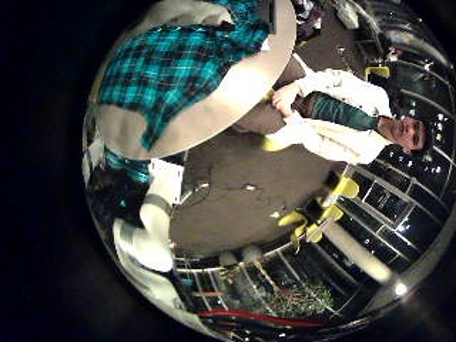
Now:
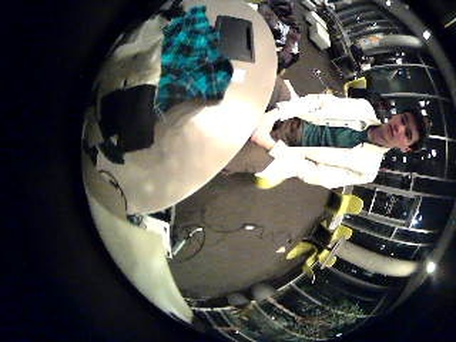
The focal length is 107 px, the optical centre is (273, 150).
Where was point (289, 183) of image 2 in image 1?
[295, 151]
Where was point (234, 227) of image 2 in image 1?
[237, 185]
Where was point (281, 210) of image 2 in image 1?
[282, 176]
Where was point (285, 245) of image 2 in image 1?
[279, 211]
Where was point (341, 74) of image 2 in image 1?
[365, 57]
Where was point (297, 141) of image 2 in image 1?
[308, 112]
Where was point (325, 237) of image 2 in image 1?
[316, 212]
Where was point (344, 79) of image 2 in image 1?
[367, 62]
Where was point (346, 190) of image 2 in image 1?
[347, 172]
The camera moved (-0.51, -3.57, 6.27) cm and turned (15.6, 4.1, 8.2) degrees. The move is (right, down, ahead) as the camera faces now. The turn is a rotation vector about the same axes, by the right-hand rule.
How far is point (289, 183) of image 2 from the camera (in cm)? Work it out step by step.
Match in image 1: (295, 151)
Lens distortion: small
Without the rotation = (295, 151) rotated by (-15.6, -4.1, -8.2) degrees = (290, 178)
Shift in y = 178 - 183 = -5 px, too small to triangulate
Depth by eye ≈ 144.5 cm
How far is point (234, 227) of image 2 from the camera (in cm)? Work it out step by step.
Match in image 1: (237, 185)
Lens distortion: too large to triangulate
Depth by eye ≈ 100.7 cm
